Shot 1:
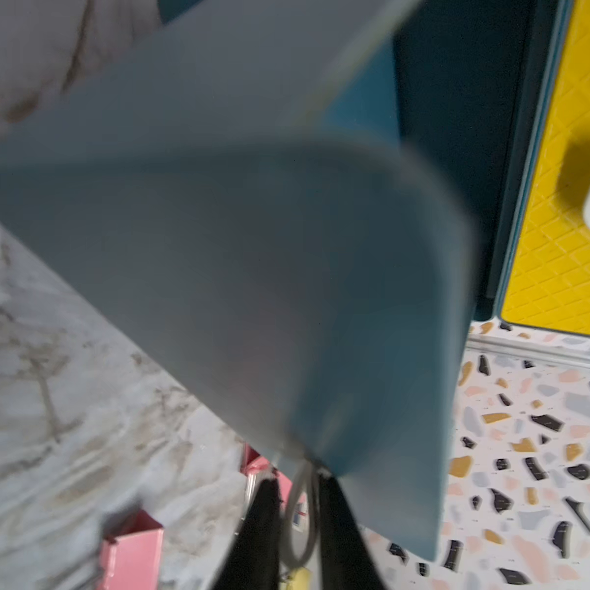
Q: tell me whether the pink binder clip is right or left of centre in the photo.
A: Left
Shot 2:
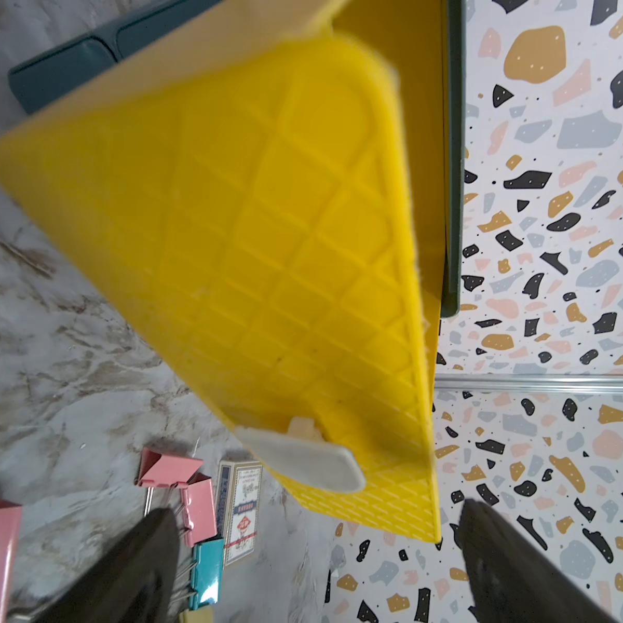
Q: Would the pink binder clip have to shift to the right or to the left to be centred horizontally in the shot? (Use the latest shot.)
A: Right
